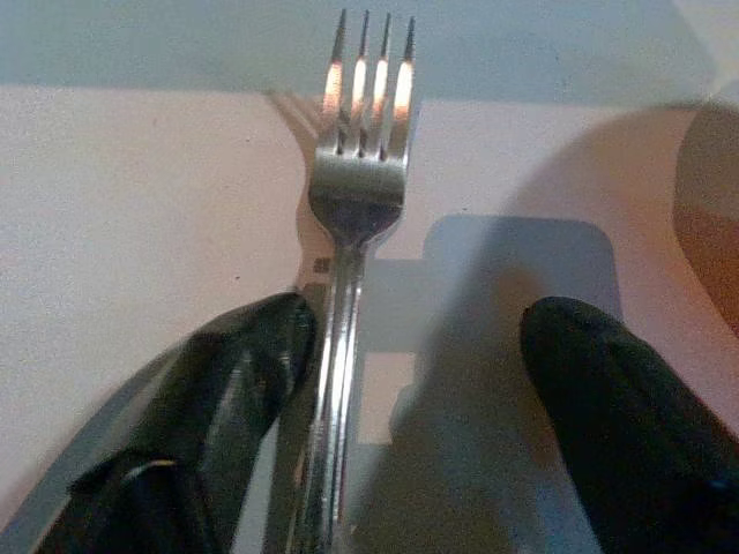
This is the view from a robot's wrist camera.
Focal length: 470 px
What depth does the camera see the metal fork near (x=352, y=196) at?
11.5 cm.
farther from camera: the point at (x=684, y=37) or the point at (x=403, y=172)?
The point at (x=684, y=37).
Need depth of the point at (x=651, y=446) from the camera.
6.3 cm.
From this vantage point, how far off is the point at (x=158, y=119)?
12.7 cm.
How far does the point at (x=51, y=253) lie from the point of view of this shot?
10.7 cm.
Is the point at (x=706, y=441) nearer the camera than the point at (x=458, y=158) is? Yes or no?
Yes.
